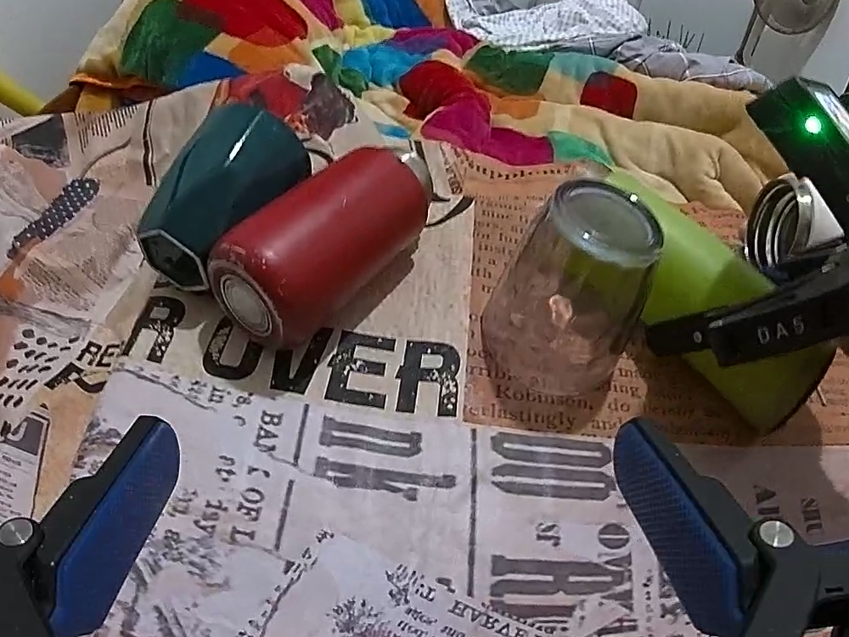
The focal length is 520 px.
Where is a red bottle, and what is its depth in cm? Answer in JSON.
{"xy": [302, 257], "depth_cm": 21.4}
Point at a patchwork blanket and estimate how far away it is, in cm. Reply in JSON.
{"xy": [298, 35], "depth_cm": 63.3}
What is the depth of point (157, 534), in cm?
16.9
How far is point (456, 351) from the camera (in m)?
0.249
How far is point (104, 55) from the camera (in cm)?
62.1
